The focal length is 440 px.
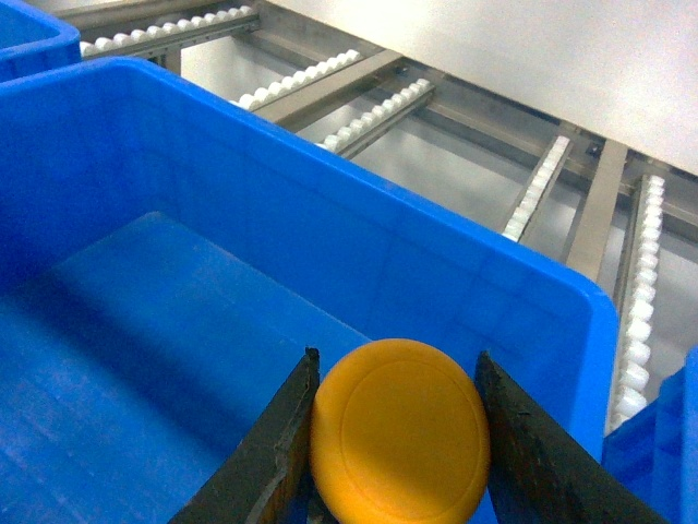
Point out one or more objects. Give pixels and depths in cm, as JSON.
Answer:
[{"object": "yellow button", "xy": [399, 431], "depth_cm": 7.9}]

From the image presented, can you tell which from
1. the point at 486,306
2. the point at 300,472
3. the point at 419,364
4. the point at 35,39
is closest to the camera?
the point at 300,472

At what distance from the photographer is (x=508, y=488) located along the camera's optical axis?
0.075m

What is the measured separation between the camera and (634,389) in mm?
430

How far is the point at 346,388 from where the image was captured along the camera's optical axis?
0.082 meters

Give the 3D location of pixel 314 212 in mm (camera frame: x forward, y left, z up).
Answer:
(336, 29, 47)

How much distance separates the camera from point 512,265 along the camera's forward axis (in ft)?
0.896

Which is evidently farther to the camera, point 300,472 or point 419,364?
point 419,364

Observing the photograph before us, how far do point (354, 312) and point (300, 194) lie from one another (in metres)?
0.114

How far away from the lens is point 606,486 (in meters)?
0.066

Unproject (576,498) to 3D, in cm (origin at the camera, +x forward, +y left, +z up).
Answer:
(6.3, -3.2, -3.2)

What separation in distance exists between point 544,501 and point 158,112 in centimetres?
40.0

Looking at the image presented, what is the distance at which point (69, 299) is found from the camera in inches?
15.07

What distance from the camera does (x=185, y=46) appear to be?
0.876 m

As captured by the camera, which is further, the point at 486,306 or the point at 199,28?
the point at 199,28

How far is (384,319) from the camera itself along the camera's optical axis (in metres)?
0.364

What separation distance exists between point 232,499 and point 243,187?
0.329 m

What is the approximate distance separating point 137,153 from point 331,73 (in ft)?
1.747
